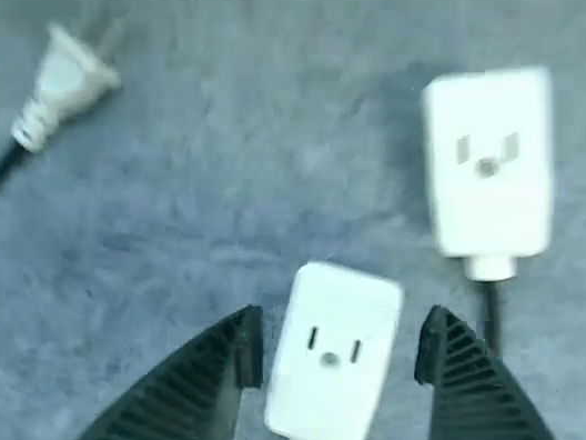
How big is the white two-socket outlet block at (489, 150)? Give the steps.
Real size ≈ 6.5 cm
Endpoints: (486, 72), (495, 279)
Size in pixels = √((495 - 486)² + (279 - 72)²) = 207 px
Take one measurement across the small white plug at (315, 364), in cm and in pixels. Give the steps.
Real size ≈ 3.3 cm
Endpoints: (276, 355), (383, 382)
Size in pixels = √((383 - 276)² + (382 - 355)²) = 110 px
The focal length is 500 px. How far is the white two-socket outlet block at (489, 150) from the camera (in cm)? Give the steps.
Distance = focal length · real size / size in pixels = 500 · 6.5 / 207 = 15.7 cm
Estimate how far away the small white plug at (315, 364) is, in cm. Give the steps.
Distance = focal length · real size / size in pixels = 500 · 3.3 / 110 = 15.0 cm
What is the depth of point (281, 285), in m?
0.173
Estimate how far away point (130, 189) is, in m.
0.185
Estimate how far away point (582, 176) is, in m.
0.164
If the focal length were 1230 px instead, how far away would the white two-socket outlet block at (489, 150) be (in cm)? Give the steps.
Distance = focal length · real size / size in pixels = 1230 · 6.5 / 207 = 38.6 cm
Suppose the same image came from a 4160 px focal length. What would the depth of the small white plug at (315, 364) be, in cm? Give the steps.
Distance = focal length · real size / size in pixels = 4160 · 3.3 / 110 = 124.8 cm
